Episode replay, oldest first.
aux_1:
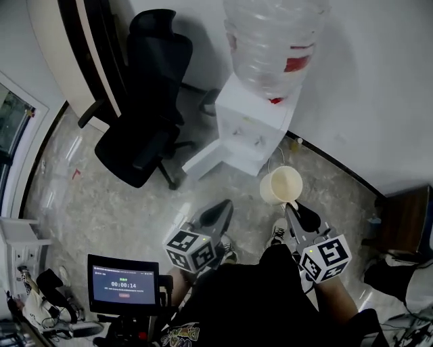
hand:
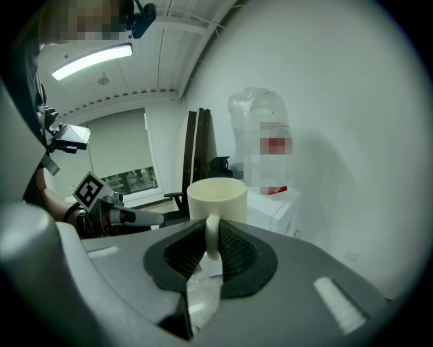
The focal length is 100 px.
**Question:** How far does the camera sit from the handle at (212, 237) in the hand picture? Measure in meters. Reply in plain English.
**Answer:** The handle at (212, 237) in the hand picture sits 0.09 m from the camera.

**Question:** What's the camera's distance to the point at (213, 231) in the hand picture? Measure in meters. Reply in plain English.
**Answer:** The distance between the lens and the point at (213, 231) in the hand picture is 0.09 m.

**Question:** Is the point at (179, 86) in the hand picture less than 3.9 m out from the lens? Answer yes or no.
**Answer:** yes

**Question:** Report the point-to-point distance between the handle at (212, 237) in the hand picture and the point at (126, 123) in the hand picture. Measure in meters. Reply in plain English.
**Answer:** The Euclidean distance from the handle at (212, 237) in the hand picture to the point at (126, 123) in the hand picture measures 2.83 m.

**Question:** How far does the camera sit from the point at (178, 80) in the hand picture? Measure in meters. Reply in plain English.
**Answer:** The camera sees the point at (178, 80) in the hand picture at a depth of 1.62 m.

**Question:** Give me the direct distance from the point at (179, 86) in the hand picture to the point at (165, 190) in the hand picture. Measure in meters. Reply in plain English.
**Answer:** Measured point to point, the point at (179, 86) in the hand picture and the point at (165, 190) in the hand picture are 2.39 m apart.

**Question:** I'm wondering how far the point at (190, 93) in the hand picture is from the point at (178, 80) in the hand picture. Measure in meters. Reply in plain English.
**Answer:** The vector from the point at (178, 80) in the hand picture to the point at (190, 93) in the hand picture has a length of 0.40 m.

